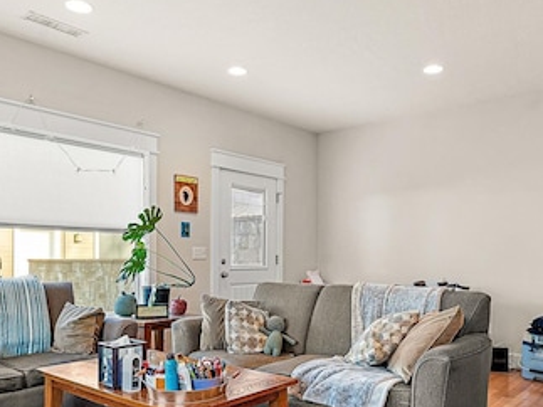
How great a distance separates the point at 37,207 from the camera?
4065 millimetres

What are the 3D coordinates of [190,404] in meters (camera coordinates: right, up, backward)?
(-0.33, -0.82, -2.03)

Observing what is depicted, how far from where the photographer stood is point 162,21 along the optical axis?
12.0ft

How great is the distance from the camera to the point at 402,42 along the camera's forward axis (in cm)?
392

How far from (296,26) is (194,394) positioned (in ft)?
8.58

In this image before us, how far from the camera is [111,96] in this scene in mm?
4566

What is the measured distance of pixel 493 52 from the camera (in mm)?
4084

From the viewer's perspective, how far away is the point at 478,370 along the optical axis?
248 centimetres

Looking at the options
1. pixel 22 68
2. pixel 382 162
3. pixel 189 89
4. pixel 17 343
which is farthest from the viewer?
pixel 382 162

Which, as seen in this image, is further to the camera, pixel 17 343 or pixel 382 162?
pixel 382 162

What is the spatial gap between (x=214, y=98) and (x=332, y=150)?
74.8 inches

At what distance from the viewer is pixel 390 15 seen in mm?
3490

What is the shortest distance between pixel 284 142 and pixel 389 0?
10.1 feet

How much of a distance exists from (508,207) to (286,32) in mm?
2934

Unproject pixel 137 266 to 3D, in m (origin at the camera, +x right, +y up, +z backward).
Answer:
(-1.11, -0.54, -4.26)

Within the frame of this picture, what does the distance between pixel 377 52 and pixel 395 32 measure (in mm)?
400

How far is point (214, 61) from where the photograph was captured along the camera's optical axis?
436 centimetres

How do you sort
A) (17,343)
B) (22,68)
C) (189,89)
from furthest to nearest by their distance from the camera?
(189,89) > (22,68) > (17,343)

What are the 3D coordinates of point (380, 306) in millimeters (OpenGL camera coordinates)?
(698, -662, -3139)

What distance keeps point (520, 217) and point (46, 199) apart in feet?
14.3

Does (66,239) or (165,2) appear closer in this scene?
(165,2)

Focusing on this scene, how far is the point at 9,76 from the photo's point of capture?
3967 mm

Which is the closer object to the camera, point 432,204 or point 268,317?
point 268,317
